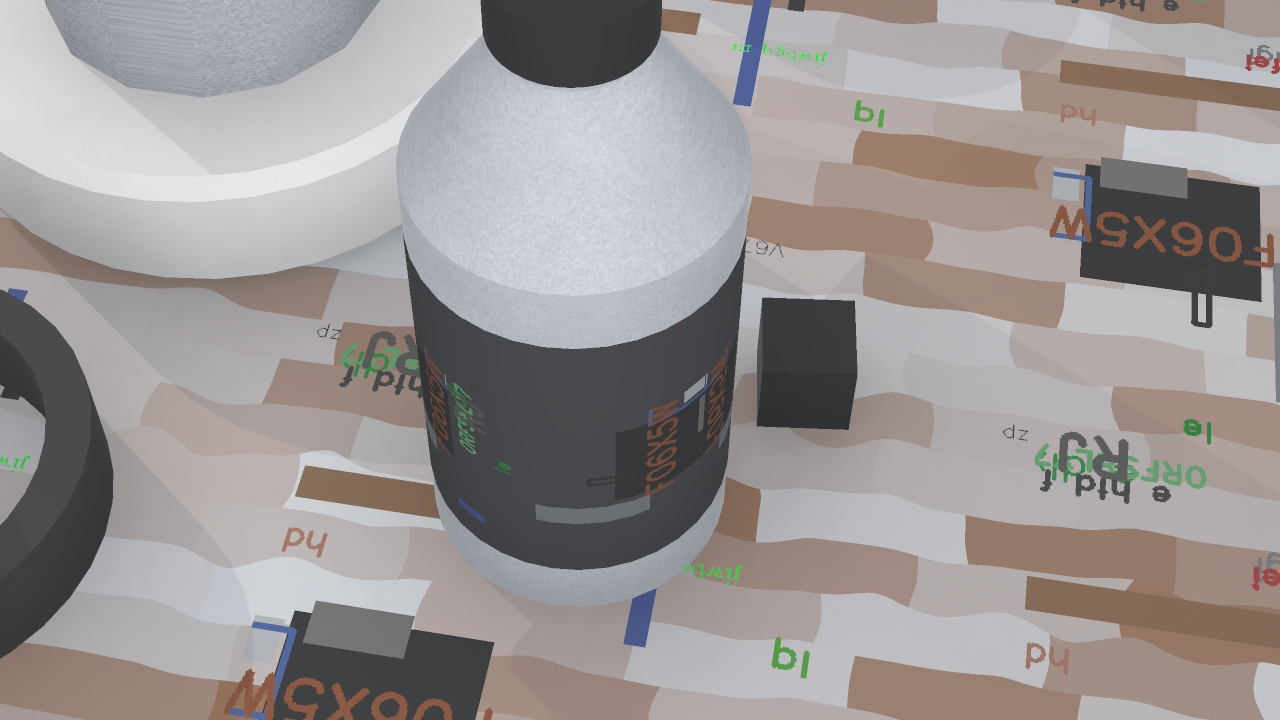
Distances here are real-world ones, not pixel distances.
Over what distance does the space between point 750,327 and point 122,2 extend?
16.0 cm

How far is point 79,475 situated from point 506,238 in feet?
0.416

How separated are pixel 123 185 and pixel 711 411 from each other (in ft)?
0.495

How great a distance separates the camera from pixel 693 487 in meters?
0.409

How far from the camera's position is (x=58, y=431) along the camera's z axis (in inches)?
16.64

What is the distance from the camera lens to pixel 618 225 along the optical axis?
34.1 cm

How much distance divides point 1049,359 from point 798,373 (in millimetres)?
67

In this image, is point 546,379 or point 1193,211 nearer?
point 546,379

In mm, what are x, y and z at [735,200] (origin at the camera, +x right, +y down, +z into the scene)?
(17, -28, 355)

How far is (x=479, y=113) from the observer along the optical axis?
0.340 meters

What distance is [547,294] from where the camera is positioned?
1.128ft

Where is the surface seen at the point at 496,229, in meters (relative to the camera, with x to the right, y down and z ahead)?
(-0.024, -0.022, 0.342)

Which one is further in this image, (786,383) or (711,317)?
(786,383)

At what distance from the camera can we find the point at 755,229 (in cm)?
49.1

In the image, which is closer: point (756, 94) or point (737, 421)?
point (737, 421)

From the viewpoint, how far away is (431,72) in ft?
1.552

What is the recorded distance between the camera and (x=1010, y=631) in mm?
424

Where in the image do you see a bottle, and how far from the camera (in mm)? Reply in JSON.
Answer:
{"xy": [576, 296], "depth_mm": 344}
